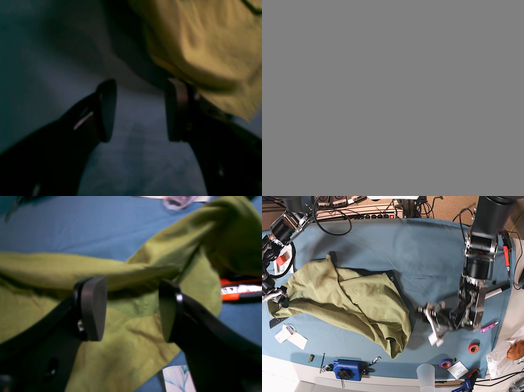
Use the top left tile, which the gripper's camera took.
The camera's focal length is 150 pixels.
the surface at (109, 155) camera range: 7 inches
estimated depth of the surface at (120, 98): 6 inches
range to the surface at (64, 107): 6 inches
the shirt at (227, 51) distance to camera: 7 inches
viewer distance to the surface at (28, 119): 6 inches
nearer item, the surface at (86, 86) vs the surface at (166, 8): the surface at (166, 8)
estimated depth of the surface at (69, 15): 6 inches
